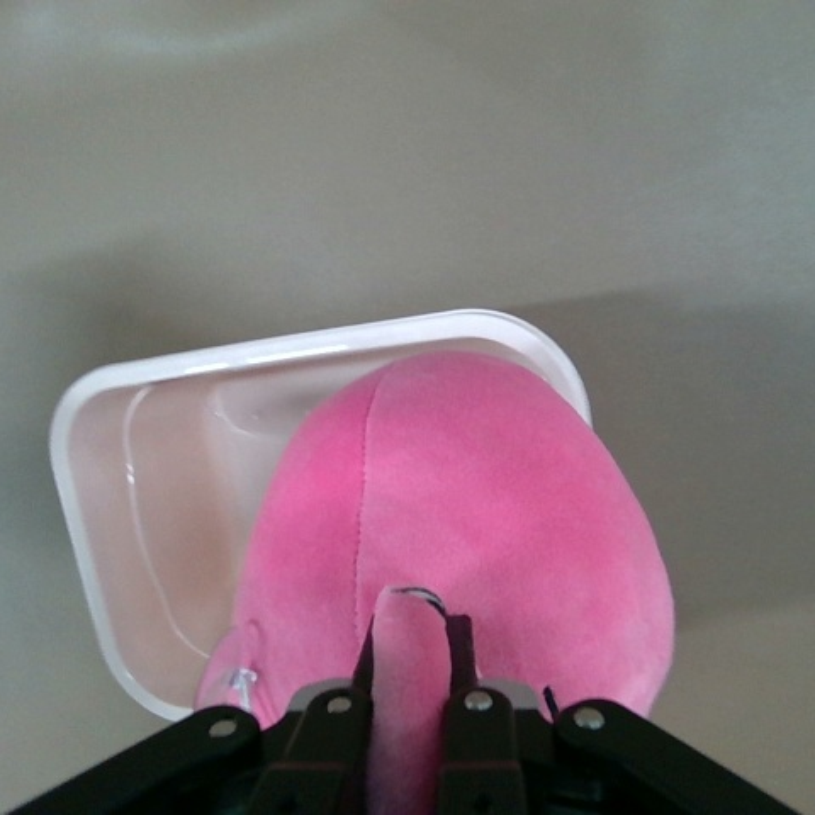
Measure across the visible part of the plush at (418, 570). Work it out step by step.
Physical span ≈ 12.8 cm
Edge pixels: (272, 480), (646, 711)
Span in pixels = sqrt((646 - 272)^2 + (711 - 480)^2) = 440 px
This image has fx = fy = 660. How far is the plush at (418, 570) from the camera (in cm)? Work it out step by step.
Depth = focal length * physical span / span in pixels = 660 * 12.8 / 440 = 19.2 cm
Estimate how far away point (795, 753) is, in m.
0.486
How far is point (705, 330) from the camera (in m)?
0.441
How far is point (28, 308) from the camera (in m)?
0.556
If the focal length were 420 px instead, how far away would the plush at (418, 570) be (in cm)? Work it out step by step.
Depth = focal length * physical span / span in pixels = 420 * 12.8 / 440 = 12.2 cm
